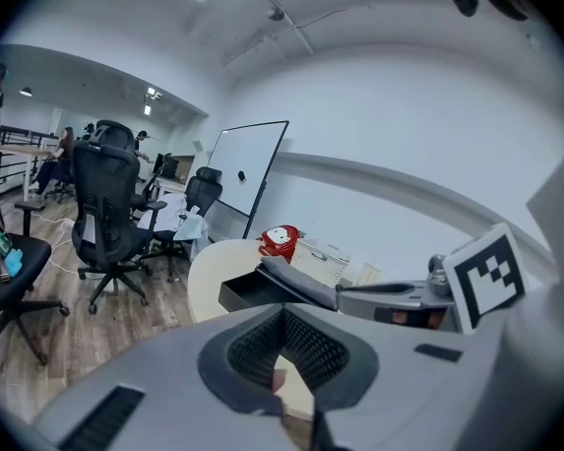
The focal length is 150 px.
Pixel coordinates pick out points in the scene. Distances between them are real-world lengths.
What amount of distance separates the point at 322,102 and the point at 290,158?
59.1 cm

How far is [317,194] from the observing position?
1179mm

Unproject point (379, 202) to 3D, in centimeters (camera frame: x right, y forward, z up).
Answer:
(66.9, 91.4, 16.1)

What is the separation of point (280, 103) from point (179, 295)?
2.16m

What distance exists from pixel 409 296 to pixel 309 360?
11.3 cm

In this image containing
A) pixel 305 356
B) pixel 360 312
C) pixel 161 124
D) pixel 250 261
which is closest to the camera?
pixel 305 356

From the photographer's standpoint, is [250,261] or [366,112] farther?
[366,112]

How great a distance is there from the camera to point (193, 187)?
155.0cm

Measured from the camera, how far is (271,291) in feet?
1.25

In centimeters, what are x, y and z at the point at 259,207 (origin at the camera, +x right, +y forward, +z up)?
(-23.4, 151.9, 18.9)

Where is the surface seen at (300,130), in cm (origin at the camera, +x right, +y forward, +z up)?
(16.7, 118.6, 84.2)

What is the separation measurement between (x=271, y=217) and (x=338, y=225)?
0.63 metres

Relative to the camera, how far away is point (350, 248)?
996 mm

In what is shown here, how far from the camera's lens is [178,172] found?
3343 millimetres

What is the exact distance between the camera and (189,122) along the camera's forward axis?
11.323 ft

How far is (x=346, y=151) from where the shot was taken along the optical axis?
941mm

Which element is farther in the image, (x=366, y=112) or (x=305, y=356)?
(x=366, y=112)

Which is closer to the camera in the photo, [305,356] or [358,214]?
[305,356]

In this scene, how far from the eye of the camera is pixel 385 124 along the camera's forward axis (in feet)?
2.61

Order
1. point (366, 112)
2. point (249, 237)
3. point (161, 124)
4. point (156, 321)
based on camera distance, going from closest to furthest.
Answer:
point (156, 321)
point (366, 112)
point (249, 237)
point (161, 124)

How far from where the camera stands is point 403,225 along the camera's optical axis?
32.06 inches

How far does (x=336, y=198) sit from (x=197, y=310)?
108.9 cm

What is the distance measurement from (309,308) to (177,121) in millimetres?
5817
